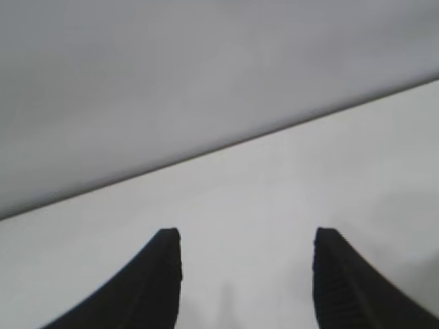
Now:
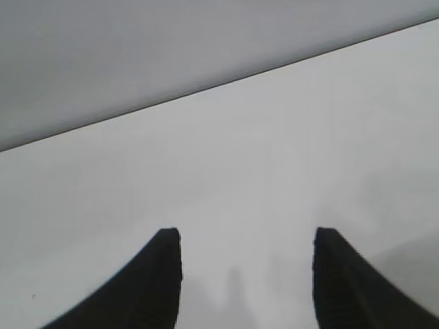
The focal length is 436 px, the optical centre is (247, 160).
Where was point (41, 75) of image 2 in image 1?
[61, 147]
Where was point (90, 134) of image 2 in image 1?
[103, 197]
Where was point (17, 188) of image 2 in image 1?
[36, 249]
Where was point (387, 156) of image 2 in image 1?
[376, 218]
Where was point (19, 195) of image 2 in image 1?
[38, 256]
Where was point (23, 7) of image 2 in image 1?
[51, 97]
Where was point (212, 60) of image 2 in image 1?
[216, 127]
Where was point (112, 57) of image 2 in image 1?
[126, 129]
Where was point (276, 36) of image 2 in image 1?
[273, 106]
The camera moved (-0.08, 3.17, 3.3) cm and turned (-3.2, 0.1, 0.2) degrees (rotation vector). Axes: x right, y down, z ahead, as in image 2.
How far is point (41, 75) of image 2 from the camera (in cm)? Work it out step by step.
In image 1: (61, 147)
Lens distortion: small
Without the rotation = (61, 147) rotated by (3.2, -0.1, -0.2) degrees = (59, 123)
Parallax in y = 123 - 75 = 48 px
Pixels from centre = 123 - 160 = -37 px
Depth = (focal length * move down - pixels from centre * move ahead) / parallax = (436 * 3.17 - (-37) * 3.3) / 48 = (1382.12 - (-122.1)) / 48 = 1504.22 / 48 = 31.3 cm
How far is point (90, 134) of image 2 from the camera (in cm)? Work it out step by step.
In image 1: (103, 197)
Lens distortion: small
Without the rotation = (103, 197) rotated by (3.2, -0.1, -0.2) degrees = (103, 173)
Parallax in y = 173 - 134 = 39 px
Pixels from centre = 173 - 160 = 13 px
Depth = (focal length * move down - pixels from centre * move ahead) / parallax = (436 * 3.17 - 13 * 3.3) / 39 = (1382.12 - 42.9) / 39 = 1339.22 / 39 = 34.3 cm
